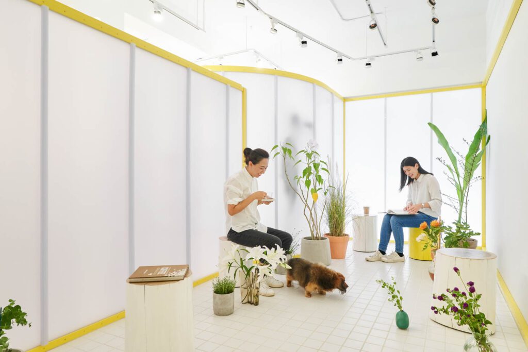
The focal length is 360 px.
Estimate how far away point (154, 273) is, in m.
1.958
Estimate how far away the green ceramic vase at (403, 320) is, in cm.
243.6
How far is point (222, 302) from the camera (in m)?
2.693
